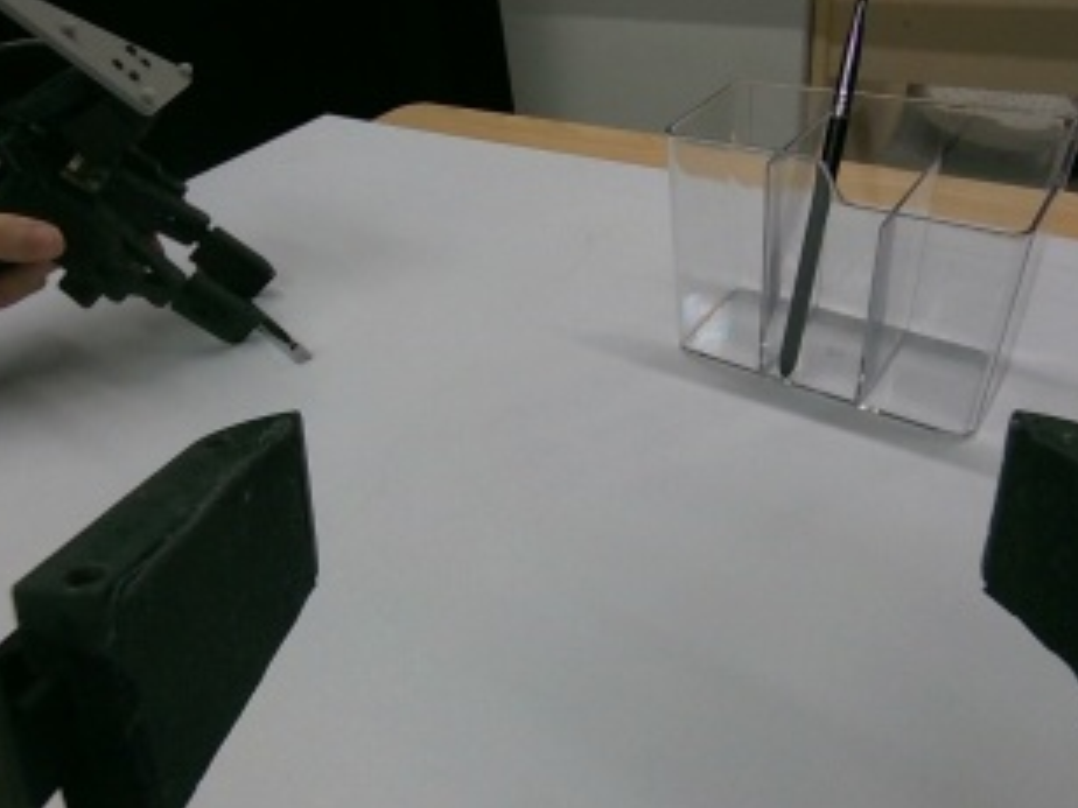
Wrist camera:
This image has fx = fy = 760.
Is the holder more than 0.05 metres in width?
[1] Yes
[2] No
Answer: 1
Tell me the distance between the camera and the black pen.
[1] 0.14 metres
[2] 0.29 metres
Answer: 2
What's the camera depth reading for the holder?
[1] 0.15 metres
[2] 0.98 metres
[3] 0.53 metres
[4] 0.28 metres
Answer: 4
